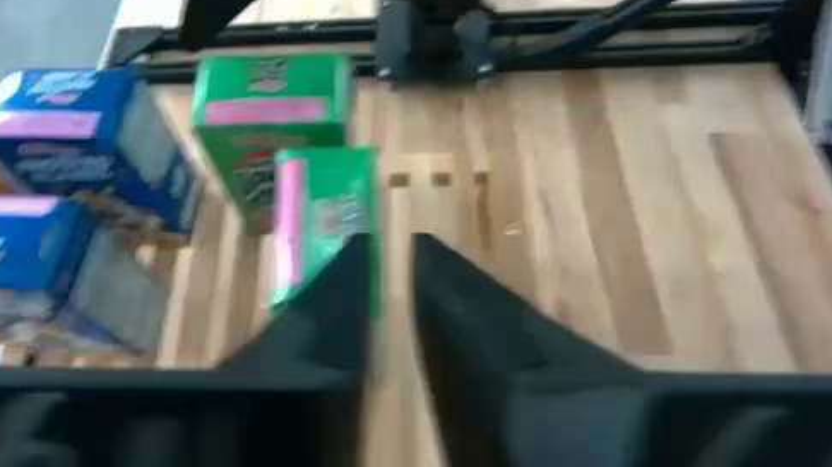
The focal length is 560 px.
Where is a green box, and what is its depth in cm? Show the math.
Position in the image: (271, 100)
Edge pixels: (203, 145), (347, 140)
Size in the image = sqrt((347 - 203)**2 + (145 - 140)**2) = 144 px
Actual size ~ 6.8 cm
Distance from the camera = focal length * actual size / size in the image = 560 * 6.8 / 144 = 26.4 cm
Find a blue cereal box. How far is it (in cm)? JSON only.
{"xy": [74, 127], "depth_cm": 25.2}
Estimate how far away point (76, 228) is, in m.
0.23
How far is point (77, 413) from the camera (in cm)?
3.5
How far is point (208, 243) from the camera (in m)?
0.35
